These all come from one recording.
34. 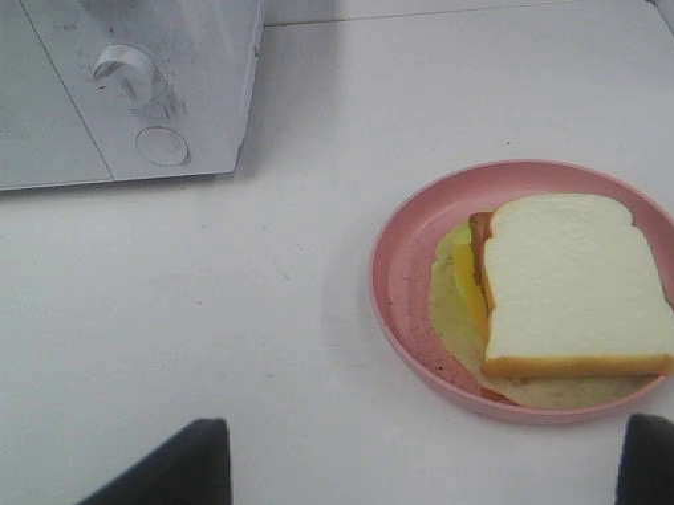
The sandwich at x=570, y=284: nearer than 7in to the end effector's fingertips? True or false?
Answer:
False.
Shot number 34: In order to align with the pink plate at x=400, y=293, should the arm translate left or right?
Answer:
left
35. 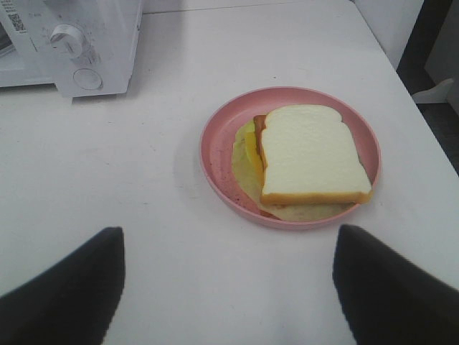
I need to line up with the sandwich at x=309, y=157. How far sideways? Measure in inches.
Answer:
right 3.6
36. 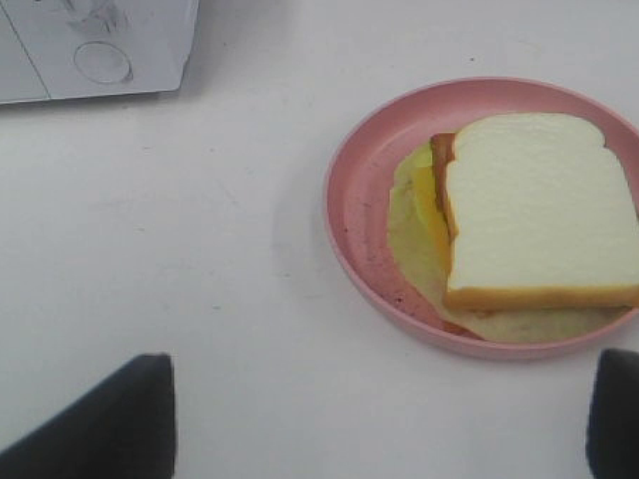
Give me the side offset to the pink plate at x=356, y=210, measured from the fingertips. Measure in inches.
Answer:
left 0.4
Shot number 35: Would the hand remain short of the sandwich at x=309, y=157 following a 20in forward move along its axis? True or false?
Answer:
False.
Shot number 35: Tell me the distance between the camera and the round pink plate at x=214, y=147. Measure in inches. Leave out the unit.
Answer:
17.9
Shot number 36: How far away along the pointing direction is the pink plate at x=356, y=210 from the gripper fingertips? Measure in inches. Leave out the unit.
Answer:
12.6
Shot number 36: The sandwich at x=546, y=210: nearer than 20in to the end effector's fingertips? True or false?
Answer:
True.
